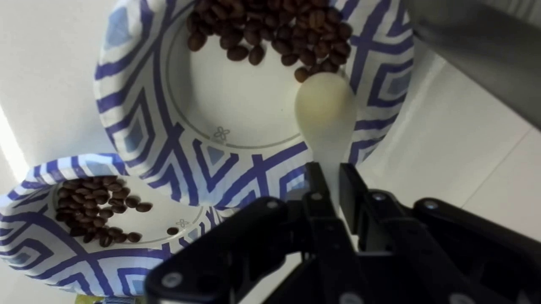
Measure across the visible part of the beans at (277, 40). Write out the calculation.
Real size: about 7.8 cm
Endpoints: (187, 40), (347, 40)
Size in pixels = 347 - 187 = 160 px
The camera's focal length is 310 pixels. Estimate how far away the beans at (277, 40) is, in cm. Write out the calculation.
Depth = focal length * real size / size in pixels = 310 * 7.8 / 160 = 15.1 cm
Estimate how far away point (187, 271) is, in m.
0.086
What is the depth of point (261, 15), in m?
0.146
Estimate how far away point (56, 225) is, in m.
0.211
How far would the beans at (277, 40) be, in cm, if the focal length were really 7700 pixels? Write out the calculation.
Depth = focal length * real size / size in pixels = 7700 * 7.8 / 160 = 375.4 cm
